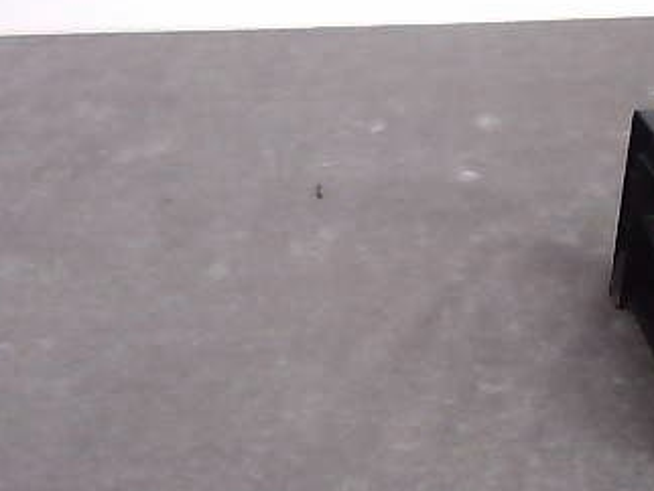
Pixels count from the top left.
[INFO] excess range of the spot at (141, 189) relative to the spot at (68, 325): 11 centimetres
[INFO] larger camera distance the spot at (460, 283) or the spot at (55, 143): The spot at (55, 143)
[INFO] farther from lens, the spot at (514, 63) or the spot at (57, 7): The spot at (57, 7)
[INFO] measured distance the spot at (57, 7) to the spot at (514, 63): 35 centimetres
[INFO] the spot at (374, 149) z distance from camera: 52 centimetres
[INFO] 3D dist the spot at (55, 143) to the spot at (68, 325): 20 centimetres
